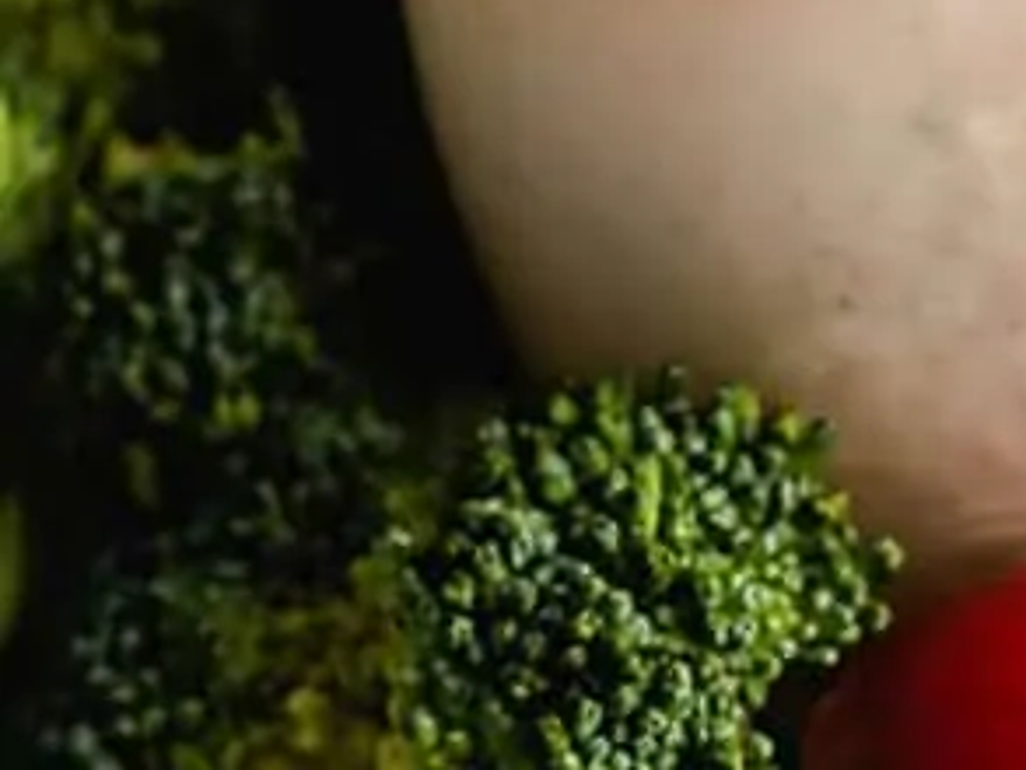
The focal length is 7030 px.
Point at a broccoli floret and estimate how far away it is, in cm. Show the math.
Location: (211, 341)
Edge pixels: (169, 141), (243, 526)
Apparent size = sqrt((243 - 169)^2 + (526 - 141)^2) = 392 px
True size: about 2.0 cm
Distance = focal length * true size / apparent size = 7030 * 2.0 / 392 = 35.9 cm
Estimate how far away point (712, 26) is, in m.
0.329
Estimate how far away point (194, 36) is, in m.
0.374
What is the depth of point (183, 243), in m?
0.353
